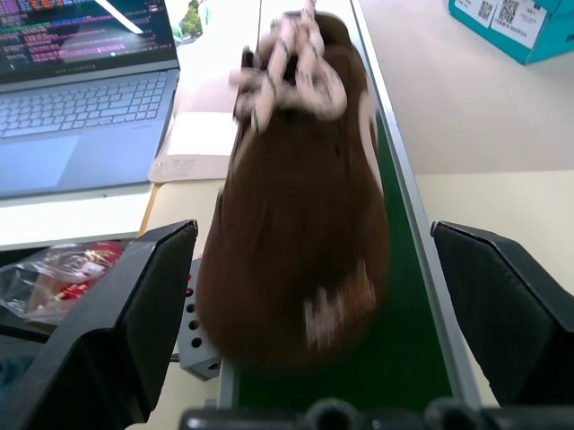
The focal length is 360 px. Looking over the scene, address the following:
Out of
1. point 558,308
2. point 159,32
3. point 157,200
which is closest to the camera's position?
point 558,308

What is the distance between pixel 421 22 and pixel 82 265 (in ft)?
2.323

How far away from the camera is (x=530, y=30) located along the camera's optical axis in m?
0.319

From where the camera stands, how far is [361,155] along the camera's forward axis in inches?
5.16

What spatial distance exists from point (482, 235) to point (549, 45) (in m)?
0.350

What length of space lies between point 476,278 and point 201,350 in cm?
12.9

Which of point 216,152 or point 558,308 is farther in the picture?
point 216,152

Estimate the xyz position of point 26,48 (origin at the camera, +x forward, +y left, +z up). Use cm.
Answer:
(53.0, 39.6, 25.2)

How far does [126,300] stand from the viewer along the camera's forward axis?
0.063 m

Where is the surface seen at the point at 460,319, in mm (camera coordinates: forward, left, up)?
(89, -44, -27)

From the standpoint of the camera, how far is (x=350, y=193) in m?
0.125

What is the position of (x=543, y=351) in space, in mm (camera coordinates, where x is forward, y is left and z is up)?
(61, -45, -24)

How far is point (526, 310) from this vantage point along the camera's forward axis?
65mm

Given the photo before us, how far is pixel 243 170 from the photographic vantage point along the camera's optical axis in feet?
0.433

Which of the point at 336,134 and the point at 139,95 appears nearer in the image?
the point at 336,134

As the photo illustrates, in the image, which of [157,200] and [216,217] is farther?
[157,200]

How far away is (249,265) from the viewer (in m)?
0.120

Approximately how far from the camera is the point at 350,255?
4.72 inches

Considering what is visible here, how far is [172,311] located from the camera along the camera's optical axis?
0.083m

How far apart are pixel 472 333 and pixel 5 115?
0.668 m

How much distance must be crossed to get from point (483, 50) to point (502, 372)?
14.72 inches

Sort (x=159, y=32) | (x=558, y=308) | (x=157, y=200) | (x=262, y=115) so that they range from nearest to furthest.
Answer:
(x=558, y=308) → (x=262, y=115) → (x=157, y=200) → (x=159, y=32)

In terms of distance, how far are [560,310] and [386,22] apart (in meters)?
0.416
